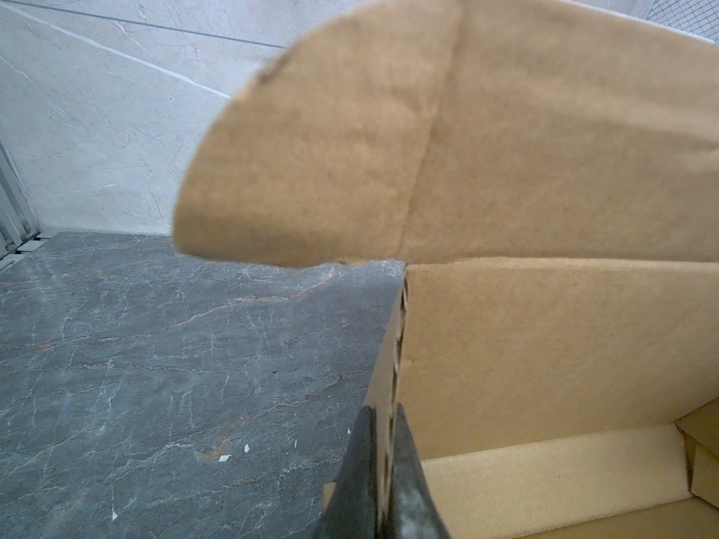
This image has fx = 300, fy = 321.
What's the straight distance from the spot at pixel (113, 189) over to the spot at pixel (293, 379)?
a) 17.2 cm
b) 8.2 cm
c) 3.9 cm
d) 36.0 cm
d)
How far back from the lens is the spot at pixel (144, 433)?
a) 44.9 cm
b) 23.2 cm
b)
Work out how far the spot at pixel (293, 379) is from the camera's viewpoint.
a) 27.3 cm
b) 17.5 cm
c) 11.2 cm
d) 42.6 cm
a)
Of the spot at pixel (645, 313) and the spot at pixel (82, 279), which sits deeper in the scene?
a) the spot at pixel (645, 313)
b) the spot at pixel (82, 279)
b)
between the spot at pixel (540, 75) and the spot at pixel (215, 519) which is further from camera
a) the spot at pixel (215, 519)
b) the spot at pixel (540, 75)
a)
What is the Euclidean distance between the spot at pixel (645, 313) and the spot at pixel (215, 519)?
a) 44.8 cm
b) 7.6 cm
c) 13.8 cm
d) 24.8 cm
d)
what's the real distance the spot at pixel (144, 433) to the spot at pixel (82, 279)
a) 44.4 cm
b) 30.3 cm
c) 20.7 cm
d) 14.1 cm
c)
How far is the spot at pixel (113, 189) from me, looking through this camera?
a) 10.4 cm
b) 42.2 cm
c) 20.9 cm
b)
